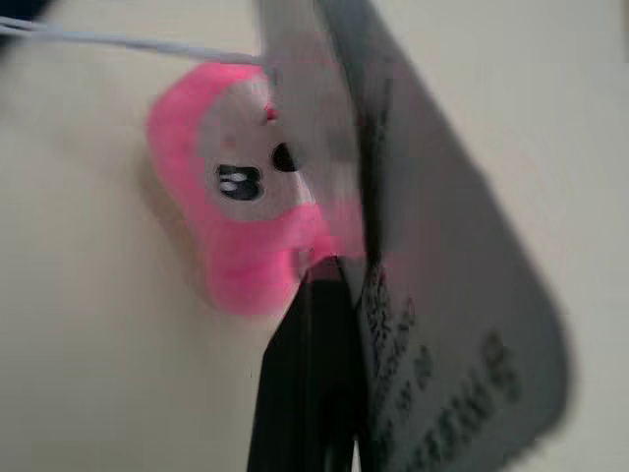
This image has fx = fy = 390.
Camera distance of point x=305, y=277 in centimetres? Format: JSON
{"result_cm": 7.9}
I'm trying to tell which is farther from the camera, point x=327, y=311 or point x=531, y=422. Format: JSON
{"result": "point x=327, y=311"}
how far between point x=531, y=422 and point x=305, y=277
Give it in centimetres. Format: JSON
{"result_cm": 4.9}
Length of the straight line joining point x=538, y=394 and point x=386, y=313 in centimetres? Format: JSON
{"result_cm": 2.4}
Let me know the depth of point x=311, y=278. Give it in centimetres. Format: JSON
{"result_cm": 7.6}
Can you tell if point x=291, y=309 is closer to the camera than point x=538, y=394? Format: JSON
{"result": false}
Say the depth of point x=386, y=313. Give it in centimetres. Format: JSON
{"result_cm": 5.7}
